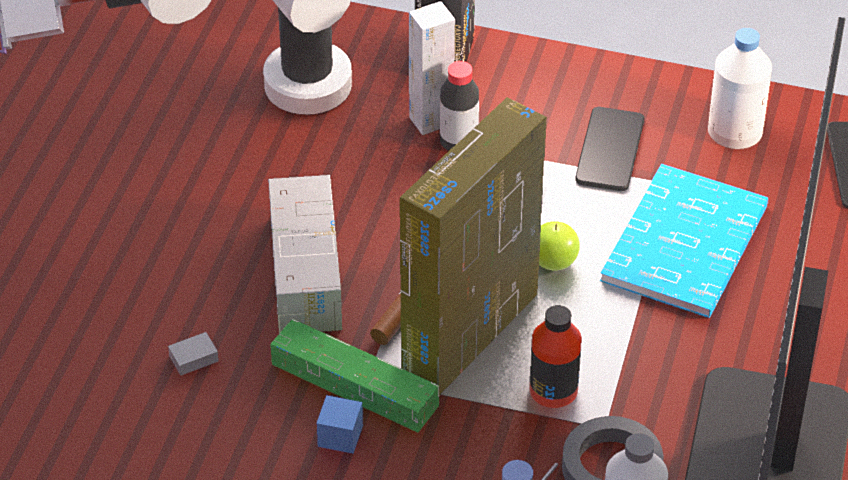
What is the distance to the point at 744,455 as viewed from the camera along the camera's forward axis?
265.2 centimetres

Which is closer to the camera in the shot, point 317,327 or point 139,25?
point 317,327

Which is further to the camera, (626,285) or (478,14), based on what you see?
(478,14)

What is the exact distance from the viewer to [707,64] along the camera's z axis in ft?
13.702

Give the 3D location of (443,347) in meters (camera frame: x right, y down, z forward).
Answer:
(0.022, 0.121, 2.670)

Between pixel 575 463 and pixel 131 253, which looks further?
pixel 131 253

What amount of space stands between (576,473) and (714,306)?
1.049 ft

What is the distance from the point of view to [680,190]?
293.4 centimetres

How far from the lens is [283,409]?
271.0 cm

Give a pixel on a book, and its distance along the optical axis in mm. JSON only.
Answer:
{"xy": [684, 240], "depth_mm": 2874}

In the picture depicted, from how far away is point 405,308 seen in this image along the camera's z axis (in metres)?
2.655

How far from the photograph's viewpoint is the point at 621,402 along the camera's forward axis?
2718mm

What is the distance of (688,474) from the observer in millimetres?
2633

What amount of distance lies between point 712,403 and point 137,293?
0.696 m

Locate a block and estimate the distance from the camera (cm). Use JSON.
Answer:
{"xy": [193, 353], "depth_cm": 274.6}

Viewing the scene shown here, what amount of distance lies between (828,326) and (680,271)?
18.7cm

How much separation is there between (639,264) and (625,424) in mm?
257

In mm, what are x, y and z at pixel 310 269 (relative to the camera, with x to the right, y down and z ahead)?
(-133, 34, 2766)

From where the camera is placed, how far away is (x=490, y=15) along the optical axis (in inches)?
167.98
